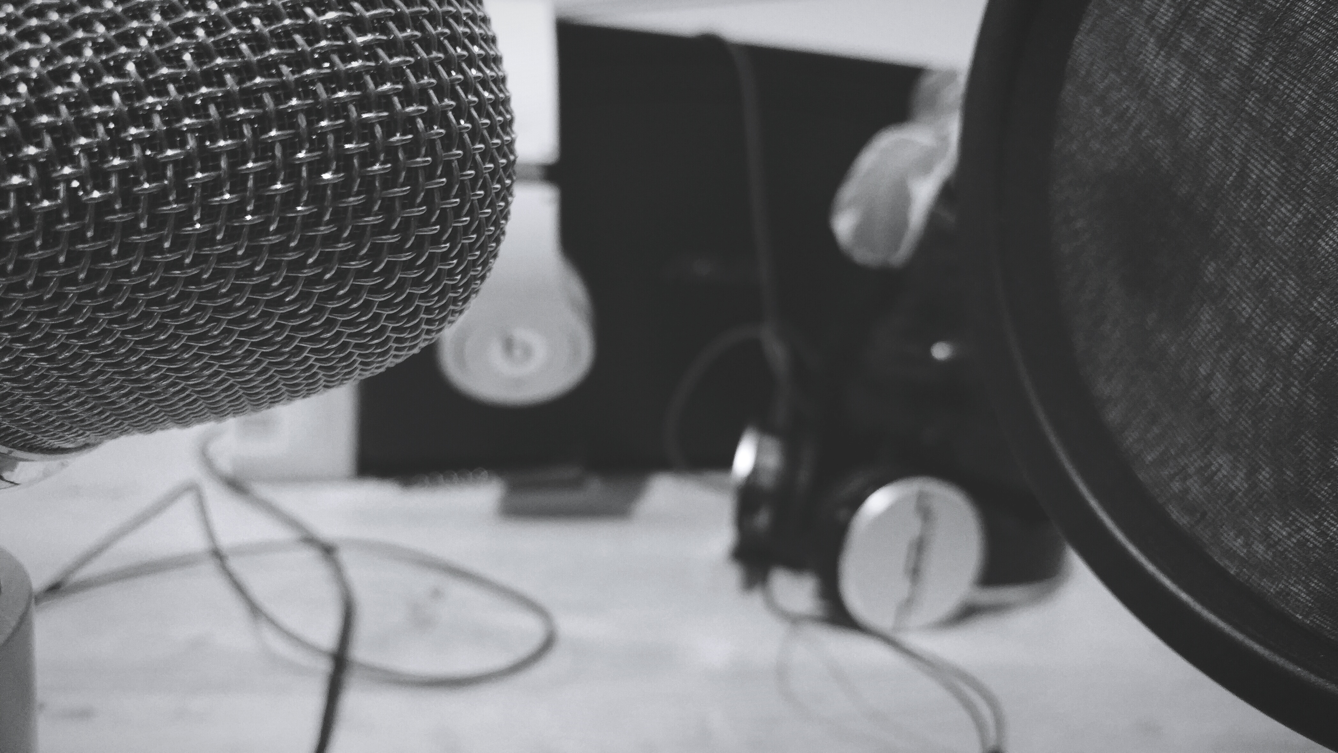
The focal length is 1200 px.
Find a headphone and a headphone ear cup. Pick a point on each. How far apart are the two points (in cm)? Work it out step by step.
Headphone: at (897, 471), depth ≈ 49.6 cm
Headphone ear cup: at (898, 551), depth ≈ 49.8 cm
Offset in the image plane ≈ 3.3 cm
Depth offset = 49.8 - 49.6 = 0.2 cm
Straight-line distance = sqrt(offset in the image plane^2 + depth offset^2) = sqrt(3.3^2 + 0.2^2) = 3.3 cm
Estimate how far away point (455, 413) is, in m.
0.640
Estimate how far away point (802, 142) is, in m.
0.661
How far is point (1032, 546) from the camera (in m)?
0.529
